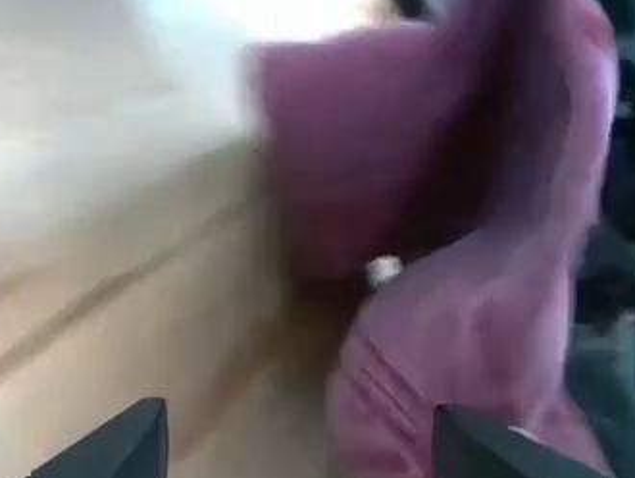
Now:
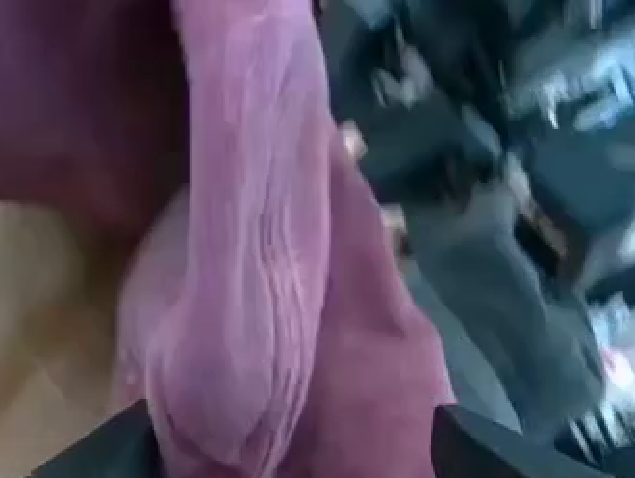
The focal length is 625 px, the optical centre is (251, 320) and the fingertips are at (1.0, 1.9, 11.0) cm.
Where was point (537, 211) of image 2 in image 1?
out of view
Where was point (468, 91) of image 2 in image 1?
out of view
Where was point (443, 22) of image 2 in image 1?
[632, 162]
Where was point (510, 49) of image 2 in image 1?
out of view
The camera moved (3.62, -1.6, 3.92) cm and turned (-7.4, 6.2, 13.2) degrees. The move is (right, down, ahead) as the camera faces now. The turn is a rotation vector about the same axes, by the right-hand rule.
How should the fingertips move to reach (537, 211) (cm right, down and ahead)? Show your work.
In image 1: out of view, so can't triangulate
Depth by eye: about 20.1 cm
Right of the camera = (x - centre x) * depth / focal length = (537 - 251) * 20.1 / 625 = 9.2 cm
Down from the camera = (y - centre y) * depth / focal length = (211 - 320) * 20.1 / 625 = -3.5 cm
From the fingertips = (right, down, depth) - fingertips = (9.2, -3.5, 20.1) - (1.0, 1.9, 11.0) = (8.2, -5.4, 9.1) cm
Between the fingers? no
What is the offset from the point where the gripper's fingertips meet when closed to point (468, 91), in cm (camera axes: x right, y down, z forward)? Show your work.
In image 1: out of view, so can't triangulate
Depth by eye: about 22.3 cm
Right of the camera = (x - centre x) * depth / focal length = (468 - 251) * 22.3 / 625 = 7.7 cm
Down from the camera = (y - centre y) * depth / focal length = (91 - 320) * 22.3 / 625 = -8.2 cm
From the fingertips = (right, down, depth) - fingertips = (7.7, -8.2, 22.3) - (1.0, 1.9, 11.0) = (6.7, -10.1, 11.3) cm
Between the fingers? no
